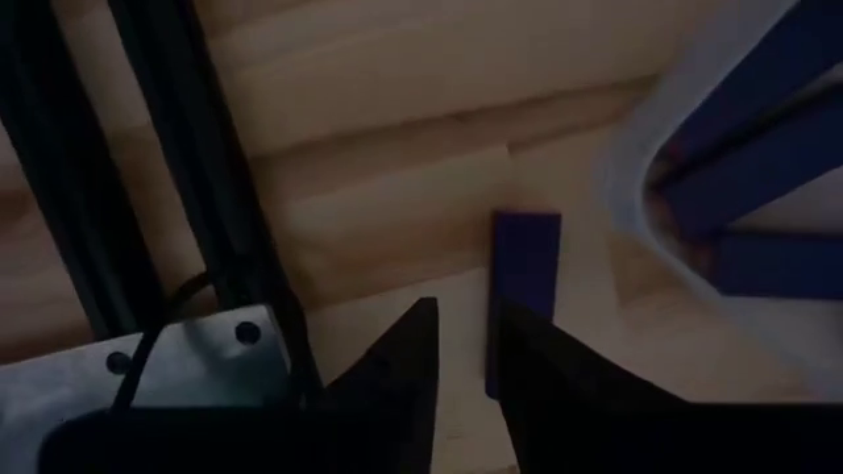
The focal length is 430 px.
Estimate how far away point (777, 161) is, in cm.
14.3
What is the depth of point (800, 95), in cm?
14.7
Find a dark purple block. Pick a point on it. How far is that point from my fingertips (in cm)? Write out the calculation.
Where the fingertips would meet: pixel (463, 315), depth ≈ 11.0 cm
Dark purple block: pixel (768, 265), depth ≈ 15.1 cm
Ahead = object depth − fingertip depth = 15.1 − 11.0 = 4.1 cm
Right of the fingertips ≈ 11.3 cm
Down from the fingertips ≈ -1.0 cm
Distance = √(ahead² + right² + down²) = √(4.1² + 11.3² + (-1.0)²) = 12.1 cm
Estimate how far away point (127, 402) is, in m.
0.150
